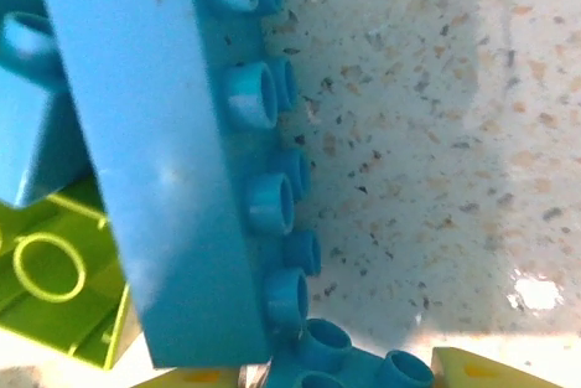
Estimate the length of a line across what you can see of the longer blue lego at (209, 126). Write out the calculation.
Physical span: about 3.2 cm
Edge pixels: (93, 160), (293, 102)
Span in pixels = sqrt((293 - 93)^2 + (160 - 102)^2) = 208 px
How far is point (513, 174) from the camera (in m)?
0.09
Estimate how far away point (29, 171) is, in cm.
6.8
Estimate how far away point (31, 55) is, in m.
0.07
